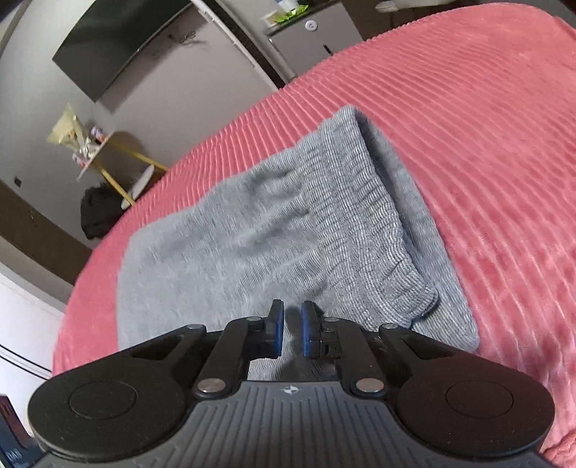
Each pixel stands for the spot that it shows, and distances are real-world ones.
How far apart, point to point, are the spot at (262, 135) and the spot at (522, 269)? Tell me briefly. About 0.362 m, straight-line.
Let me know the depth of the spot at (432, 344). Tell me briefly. 0.073 m or so.
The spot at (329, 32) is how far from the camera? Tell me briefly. 0.971 m.
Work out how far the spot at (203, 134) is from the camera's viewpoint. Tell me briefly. About 1.732 m from the camera.
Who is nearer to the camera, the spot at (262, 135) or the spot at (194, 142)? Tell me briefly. Pretty sure it's the spot at (262, 135).
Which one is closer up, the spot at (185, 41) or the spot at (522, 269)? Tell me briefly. Looks like the spot at (522, 269).
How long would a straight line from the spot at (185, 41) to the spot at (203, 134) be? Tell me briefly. It comes to 0.705 m.
